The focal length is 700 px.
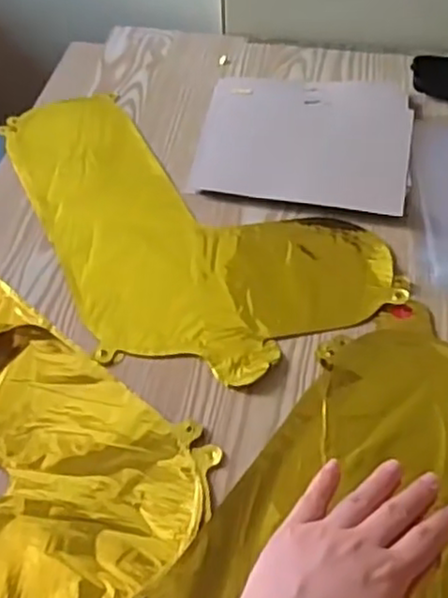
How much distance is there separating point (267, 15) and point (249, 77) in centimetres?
9.2

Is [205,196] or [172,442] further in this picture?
[205,196]

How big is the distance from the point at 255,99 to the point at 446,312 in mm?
312

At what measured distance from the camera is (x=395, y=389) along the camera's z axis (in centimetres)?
51.3

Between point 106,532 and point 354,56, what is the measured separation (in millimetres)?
609

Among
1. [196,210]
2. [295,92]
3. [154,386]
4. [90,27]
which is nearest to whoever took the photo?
[154,386]

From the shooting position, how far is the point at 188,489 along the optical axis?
0.464 m

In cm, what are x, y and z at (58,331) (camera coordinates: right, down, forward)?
(-13.3, 2.6, 55.7)

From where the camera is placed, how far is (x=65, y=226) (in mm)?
634

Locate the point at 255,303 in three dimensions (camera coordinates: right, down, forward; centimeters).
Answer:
(2.5, 0.3, 56.9)

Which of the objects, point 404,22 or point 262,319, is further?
point 404,22

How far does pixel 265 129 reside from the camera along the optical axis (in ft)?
2.299

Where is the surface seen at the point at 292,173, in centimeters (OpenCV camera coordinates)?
(6.6, -12.1, 66.8)

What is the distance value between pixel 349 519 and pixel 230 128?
41.4 centimetres

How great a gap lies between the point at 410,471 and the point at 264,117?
38.8 centimetres

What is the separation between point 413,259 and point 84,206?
11.92 inches

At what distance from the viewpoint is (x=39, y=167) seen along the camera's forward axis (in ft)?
2.259

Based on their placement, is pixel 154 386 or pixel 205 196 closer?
pixel 154 386

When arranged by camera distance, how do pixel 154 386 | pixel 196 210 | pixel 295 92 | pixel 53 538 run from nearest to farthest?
pixel 53 538 → pixel 154 386 → pixel 196 210 → pixel 295 92

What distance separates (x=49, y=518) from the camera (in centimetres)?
45.2

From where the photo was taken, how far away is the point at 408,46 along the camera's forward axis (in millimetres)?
810

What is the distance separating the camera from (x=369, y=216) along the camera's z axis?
0.631 m

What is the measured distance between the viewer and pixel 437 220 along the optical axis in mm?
628
